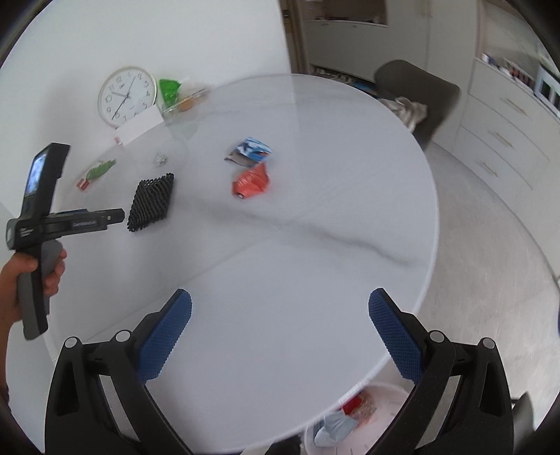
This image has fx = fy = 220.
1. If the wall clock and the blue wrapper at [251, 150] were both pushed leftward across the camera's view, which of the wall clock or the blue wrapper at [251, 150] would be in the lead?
The wall clock
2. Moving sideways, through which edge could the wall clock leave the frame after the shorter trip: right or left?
Left
